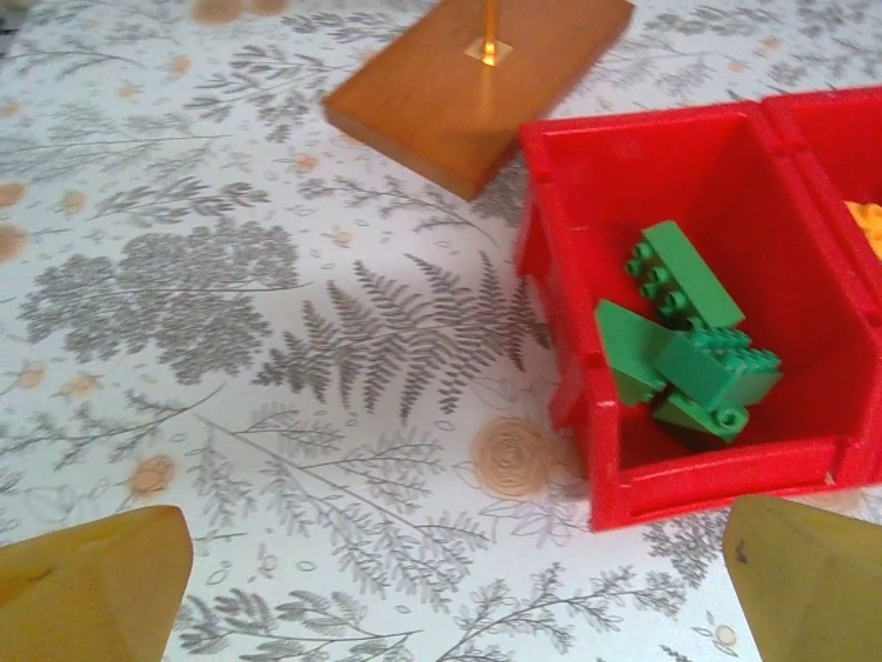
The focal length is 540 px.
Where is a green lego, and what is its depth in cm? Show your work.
Pixel: (675, 276)
Edges: (655, 304), (706, 265)
Apparent span = √((706 - 655)² + (304 - 265)²) = 64 px
Real span ≈ 3.2 cm
Distance = focal length · real span / apparent span = 540 · 3.2 / 64 = 27.0 cm
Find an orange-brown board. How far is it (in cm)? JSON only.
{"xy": [445, 113], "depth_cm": 34.4}
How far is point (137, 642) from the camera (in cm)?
8.1
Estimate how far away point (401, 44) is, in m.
0.373
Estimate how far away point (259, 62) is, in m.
0.392
